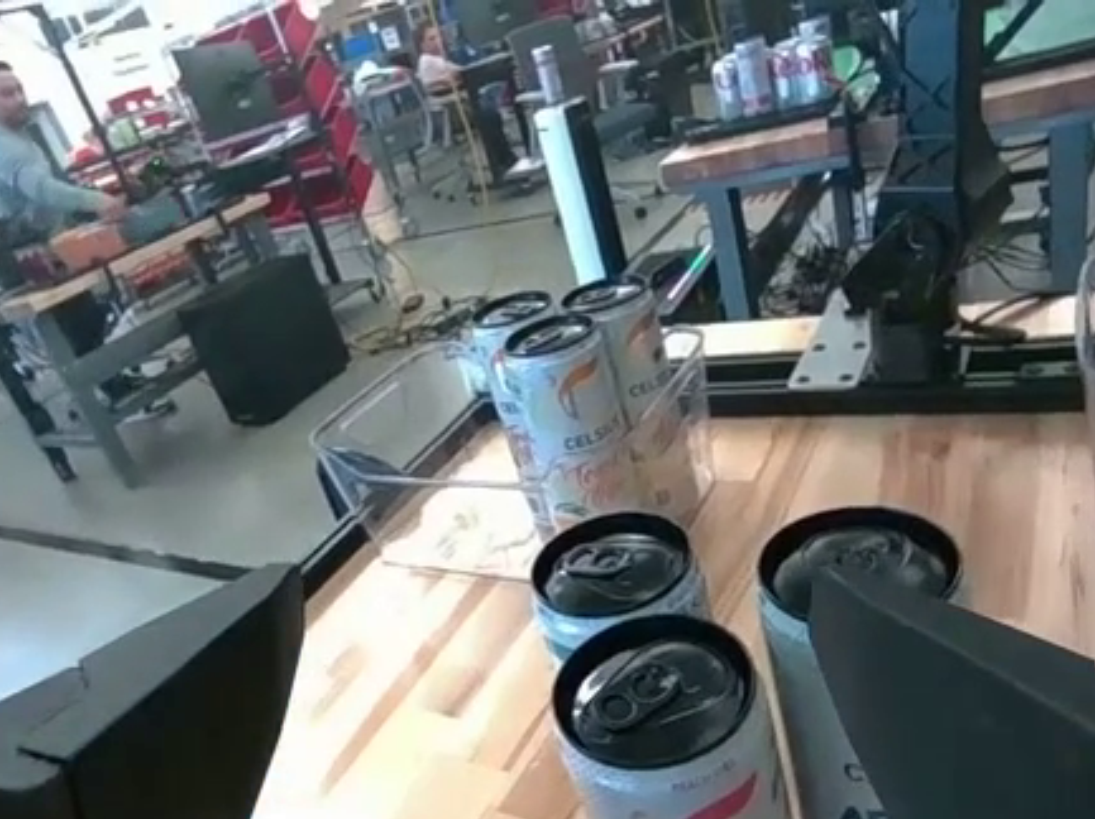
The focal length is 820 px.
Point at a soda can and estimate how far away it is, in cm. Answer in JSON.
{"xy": [615, 570], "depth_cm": 26.6}
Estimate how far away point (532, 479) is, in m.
0.503
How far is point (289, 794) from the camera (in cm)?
43.7
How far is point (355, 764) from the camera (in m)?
0.441
